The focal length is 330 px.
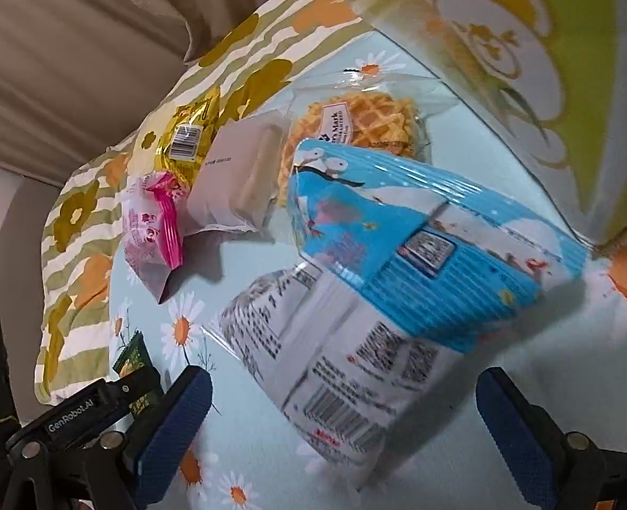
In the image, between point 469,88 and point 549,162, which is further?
point 469,88

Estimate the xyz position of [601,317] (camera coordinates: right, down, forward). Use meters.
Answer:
(0.120, 0.024, 0.096)

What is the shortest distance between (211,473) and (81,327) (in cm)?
75.9

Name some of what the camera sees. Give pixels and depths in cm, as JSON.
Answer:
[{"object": "grey packet", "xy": [235, 182], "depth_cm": 21.4}, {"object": "waffle packet", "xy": [363, 128], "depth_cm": 17.2}, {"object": "yellow-green carton", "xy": [581, 75], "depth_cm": 4.8}, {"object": "gold packet", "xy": [189, 139], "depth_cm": 26.4}, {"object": "pink packet", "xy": [155, 230], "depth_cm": 21.1}]

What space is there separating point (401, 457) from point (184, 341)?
18.0 centimetres

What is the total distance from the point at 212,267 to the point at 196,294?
2.6cm

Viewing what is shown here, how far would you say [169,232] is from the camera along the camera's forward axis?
21.6cm

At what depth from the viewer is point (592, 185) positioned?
7.7 cm

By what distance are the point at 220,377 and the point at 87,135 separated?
1.75 metres

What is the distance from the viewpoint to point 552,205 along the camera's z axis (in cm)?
12.5

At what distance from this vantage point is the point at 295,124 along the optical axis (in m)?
0.21

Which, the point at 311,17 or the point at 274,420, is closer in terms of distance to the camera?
the point at 274,420

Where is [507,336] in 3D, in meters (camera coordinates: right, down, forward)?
(0.082, 0.034, 0.118)

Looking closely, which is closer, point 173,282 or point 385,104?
point 385,104

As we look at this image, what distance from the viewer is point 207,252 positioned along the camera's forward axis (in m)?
0.25

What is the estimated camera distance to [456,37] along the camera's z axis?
0.322ft

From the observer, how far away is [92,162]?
1.25 meters

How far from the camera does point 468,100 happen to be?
155mm
